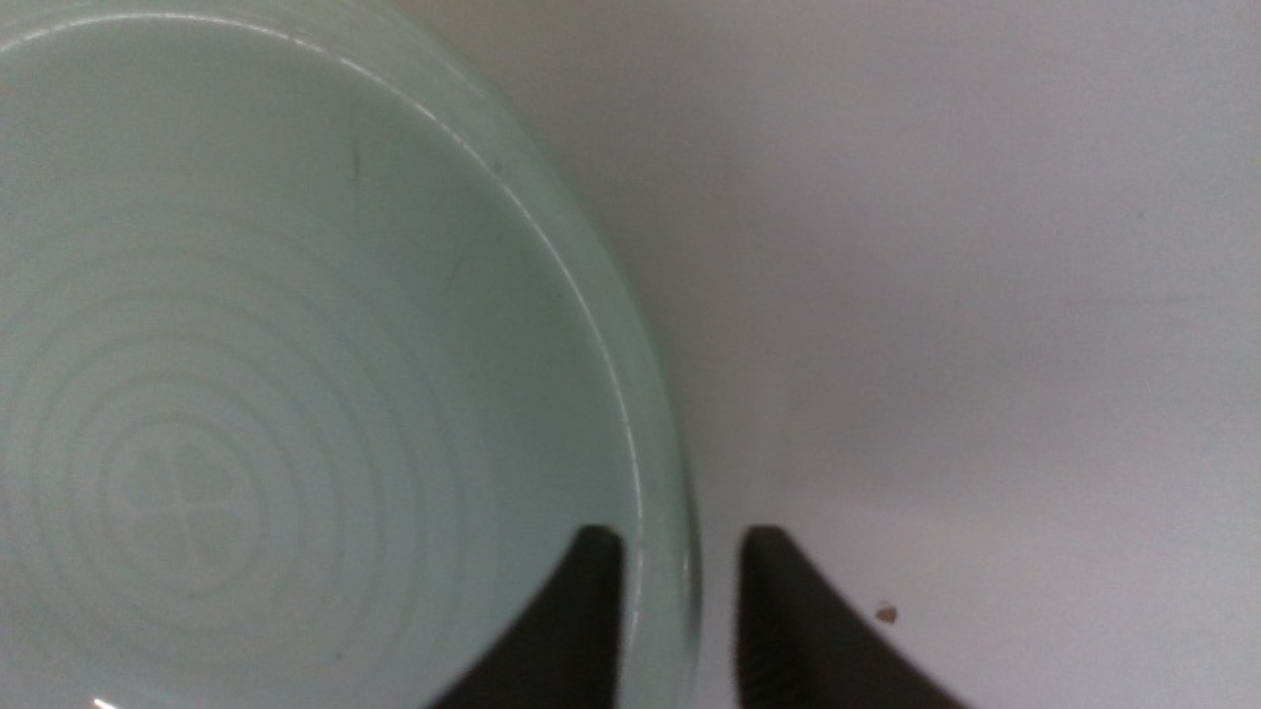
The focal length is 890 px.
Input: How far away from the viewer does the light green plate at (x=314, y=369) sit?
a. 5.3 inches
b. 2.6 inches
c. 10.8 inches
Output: a. 5.3 inches
